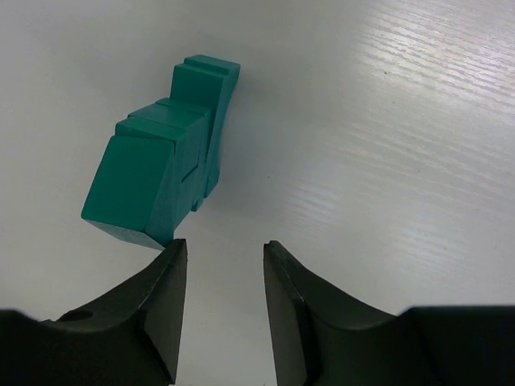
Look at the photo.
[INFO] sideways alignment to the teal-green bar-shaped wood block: left: 2 cm
